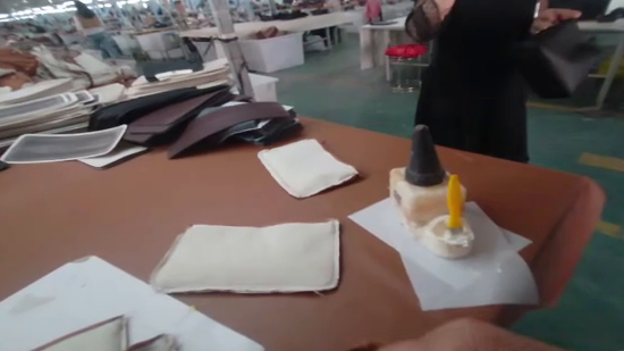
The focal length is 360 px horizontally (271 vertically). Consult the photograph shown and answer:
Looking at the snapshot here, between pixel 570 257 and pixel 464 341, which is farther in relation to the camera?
pixel 570 257

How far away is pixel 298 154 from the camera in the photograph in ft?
3.214

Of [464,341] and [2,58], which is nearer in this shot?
[464,341]

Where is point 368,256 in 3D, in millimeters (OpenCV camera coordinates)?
(94, 177, 612)

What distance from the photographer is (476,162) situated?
0.807 m

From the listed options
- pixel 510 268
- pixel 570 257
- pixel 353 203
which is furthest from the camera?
pixel 570 257

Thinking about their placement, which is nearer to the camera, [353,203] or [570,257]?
[353,203]

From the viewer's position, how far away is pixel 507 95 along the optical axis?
45.30 inches

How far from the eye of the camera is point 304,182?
83.9 centimetres

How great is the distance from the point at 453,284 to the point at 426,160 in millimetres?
250

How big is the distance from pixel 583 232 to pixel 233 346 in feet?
2.690

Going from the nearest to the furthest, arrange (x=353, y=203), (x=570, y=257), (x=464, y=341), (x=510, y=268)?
(x=464, y=341) < (x=510, y=268) < (x=353, y=203) < (x=570, y=257)

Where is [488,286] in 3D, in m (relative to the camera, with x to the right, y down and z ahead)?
(0.255, 0.211, 0.531)

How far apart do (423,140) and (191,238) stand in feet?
1.592

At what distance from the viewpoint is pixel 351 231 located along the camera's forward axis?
2.208 ft

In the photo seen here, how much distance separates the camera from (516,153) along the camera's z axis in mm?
1375

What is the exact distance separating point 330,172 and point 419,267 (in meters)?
0.365

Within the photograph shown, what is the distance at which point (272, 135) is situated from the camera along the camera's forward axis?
112.8 cm

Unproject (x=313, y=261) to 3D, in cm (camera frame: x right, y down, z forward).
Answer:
(0.3, 18.8, 61.2)

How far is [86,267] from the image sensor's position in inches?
26.72

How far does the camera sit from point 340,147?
0.960m

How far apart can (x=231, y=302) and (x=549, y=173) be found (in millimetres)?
737

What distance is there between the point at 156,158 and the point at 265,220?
0.576 metres
